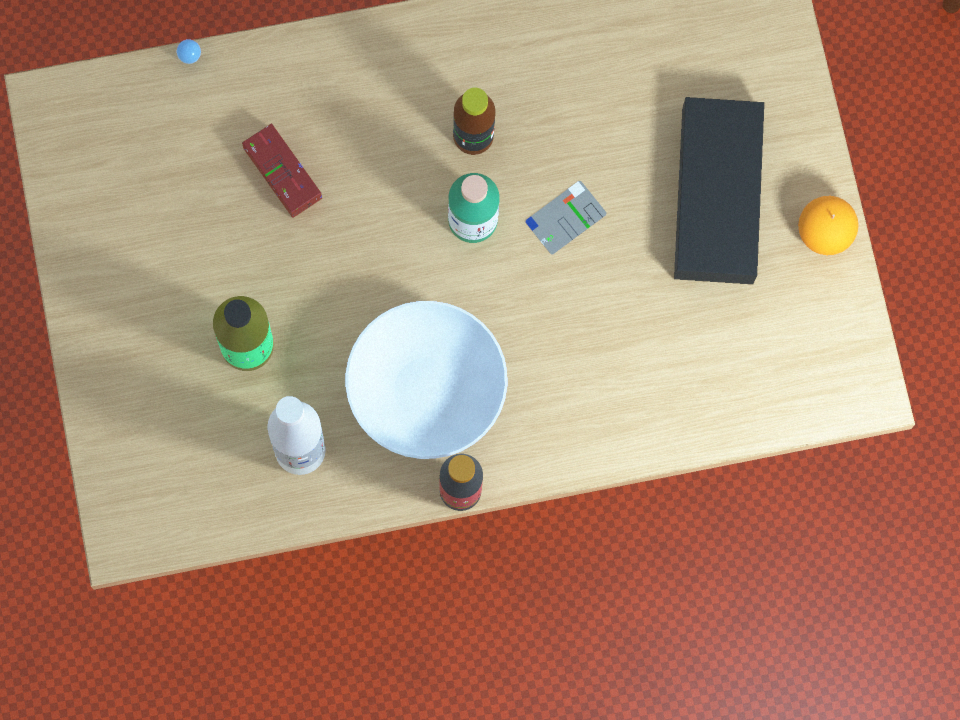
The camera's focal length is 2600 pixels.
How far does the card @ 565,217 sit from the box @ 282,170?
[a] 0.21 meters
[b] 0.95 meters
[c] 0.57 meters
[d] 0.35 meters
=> d
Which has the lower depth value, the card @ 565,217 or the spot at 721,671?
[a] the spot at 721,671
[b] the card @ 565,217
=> b
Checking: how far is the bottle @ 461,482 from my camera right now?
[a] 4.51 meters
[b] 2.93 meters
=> b
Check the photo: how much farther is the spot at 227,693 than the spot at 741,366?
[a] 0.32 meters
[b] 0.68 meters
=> b
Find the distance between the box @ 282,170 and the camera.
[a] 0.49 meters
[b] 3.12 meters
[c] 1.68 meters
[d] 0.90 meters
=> b
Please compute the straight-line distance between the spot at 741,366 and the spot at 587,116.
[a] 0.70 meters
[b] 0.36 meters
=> b
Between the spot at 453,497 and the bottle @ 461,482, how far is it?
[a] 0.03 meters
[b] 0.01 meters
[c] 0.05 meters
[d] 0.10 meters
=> c
